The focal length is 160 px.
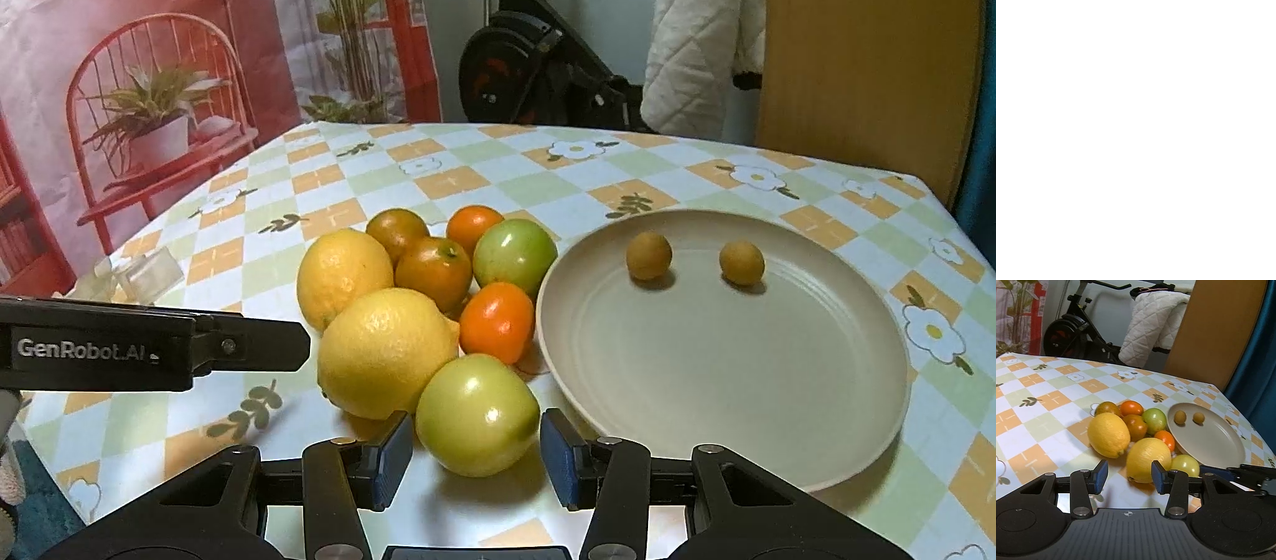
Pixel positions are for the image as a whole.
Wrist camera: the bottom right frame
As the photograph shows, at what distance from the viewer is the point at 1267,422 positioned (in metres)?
0.49

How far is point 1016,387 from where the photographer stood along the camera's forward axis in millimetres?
283

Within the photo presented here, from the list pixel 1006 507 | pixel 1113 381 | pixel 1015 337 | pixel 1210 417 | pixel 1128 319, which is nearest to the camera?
pixel 1006 507

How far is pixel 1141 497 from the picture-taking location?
190mm

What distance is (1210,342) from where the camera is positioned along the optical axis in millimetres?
596

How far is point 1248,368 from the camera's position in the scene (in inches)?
22.43

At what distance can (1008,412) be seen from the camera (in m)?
0.22

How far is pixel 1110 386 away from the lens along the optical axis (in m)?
0.39

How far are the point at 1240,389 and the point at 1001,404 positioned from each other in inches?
33.66

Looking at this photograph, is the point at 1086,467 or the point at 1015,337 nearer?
the point at 1086,467

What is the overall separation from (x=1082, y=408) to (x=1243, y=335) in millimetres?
716

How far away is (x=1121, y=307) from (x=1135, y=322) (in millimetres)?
550

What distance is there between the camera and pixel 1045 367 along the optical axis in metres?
0.38

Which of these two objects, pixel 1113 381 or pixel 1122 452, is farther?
pixel 1113 381

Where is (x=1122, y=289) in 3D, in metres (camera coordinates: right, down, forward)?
(-0.093, -1.039, 0.959)

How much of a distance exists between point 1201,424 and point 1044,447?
32.2 centimetres

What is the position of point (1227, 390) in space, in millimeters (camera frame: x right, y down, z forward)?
(442, -145, 678)
